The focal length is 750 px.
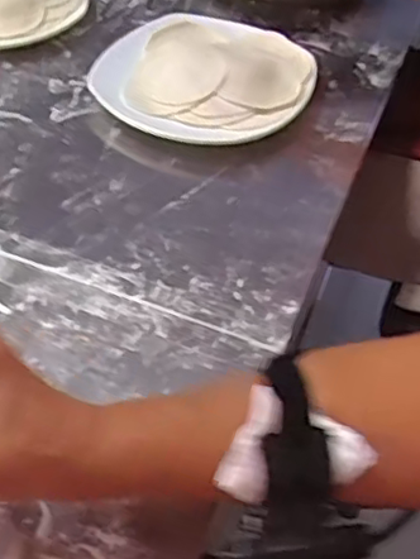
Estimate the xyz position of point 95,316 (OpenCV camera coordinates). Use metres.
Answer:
(-0.075, 0.024, 0.486)

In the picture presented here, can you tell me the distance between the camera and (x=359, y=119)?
2.133ft

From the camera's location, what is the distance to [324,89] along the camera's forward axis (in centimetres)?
68.3

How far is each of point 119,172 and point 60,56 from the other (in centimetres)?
18.3

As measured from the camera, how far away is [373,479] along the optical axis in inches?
14.32

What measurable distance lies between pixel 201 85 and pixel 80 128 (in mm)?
109

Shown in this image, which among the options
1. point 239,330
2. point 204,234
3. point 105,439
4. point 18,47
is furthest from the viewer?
point 18,47

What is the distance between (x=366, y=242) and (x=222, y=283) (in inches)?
11.25

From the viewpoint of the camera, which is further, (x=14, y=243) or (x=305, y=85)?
(x=305, y=85)

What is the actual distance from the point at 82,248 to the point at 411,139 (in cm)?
37.7

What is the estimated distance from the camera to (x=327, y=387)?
14.37 inches

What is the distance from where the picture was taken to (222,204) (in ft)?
1.874

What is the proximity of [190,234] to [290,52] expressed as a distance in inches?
9.13

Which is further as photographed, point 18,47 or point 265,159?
point 18,47

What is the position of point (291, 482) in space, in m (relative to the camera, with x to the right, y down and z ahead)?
(0.037, 0.093, 0.347)

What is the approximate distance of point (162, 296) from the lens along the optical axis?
19.83 inches

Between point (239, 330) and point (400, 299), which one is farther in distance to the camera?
point (400, 299)

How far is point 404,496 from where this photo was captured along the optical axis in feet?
1.194

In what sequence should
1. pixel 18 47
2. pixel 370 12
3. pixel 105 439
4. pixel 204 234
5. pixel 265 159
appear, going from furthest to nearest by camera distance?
pixel 370 12
pixel 18 47
pixel 265 159
pixel 204 234
pixel 105 439

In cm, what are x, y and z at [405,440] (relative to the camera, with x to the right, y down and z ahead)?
(9.1, 7.5, 35.6)

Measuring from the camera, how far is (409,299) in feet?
2.392

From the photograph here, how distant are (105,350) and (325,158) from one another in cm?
25.8

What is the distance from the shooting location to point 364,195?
2.473 feet
